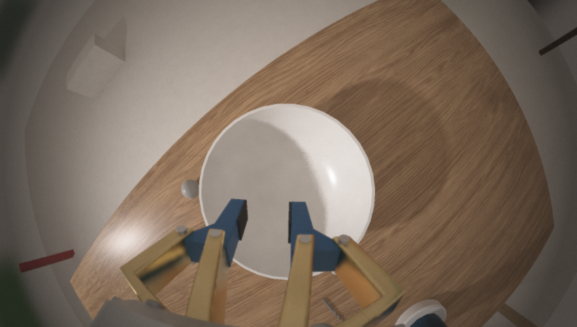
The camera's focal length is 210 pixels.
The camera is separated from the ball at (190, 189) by 246 millimeters.
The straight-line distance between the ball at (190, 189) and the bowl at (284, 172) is 123 millimeters.
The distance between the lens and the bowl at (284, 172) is 253 millimeters.
